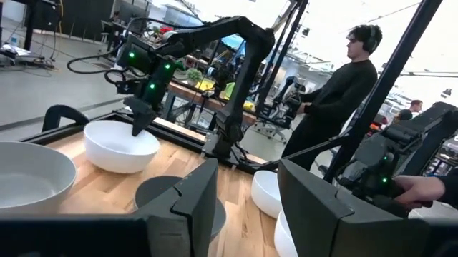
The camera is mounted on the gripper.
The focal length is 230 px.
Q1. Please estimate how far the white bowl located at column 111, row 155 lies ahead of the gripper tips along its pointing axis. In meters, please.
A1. 0.316 m.

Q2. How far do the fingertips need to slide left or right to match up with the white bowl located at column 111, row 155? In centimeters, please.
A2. Left by 24.7 cm.

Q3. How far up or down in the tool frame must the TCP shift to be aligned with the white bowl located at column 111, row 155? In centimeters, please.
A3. Down by 14.9 cm.

